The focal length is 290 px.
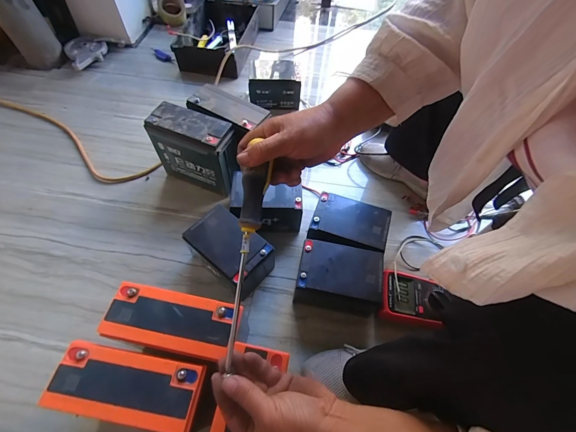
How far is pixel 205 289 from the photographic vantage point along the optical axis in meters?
0.602

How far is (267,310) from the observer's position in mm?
590

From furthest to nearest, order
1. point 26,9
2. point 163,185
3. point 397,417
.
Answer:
point 26,9, point 163,185, point 397,417

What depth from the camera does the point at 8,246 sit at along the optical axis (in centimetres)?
62.9

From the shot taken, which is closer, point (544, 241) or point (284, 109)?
point (544, 241)

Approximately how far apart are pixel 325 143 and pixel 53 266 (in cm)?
64.7

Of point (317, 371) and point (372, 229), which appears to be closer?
point (317, 371)

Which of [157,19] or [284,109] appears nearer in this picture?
[284,109]

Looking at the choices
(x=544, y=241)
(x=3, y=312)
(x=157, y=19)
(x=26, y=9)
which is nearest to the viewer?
(x=544, y=241)

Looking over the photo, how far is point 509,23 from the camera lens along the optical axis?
0.201m

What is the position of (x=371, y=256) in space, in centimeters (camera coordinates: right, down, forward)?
(16.0, 7.8, 55.1)

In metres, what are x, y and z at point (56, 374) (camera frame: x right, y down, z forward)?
(-0.293, 0.201, 0.356)

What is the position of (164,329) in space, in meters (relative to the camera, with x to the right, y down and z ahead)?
(-0.170, 0.157, 0.391)

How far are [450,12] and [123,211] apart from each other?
2.367 ft

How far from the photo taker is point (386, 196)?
76.3 centimetres

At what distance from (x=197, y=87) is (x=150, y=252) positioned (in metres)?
0.630

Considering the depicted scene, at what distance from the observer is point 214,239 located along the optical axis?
55.0 centimetres

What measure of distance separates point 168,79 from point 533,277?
3.676 feet

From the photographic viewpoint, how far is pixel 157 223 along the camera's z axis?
685mm

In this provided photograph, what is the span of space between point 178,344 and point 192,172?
0.430 meters

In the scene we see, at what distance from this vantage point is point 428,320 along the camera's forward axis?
545 mm

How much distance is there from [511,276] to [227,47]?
3.922 ft

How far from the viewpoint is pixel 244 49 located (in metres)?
1.028
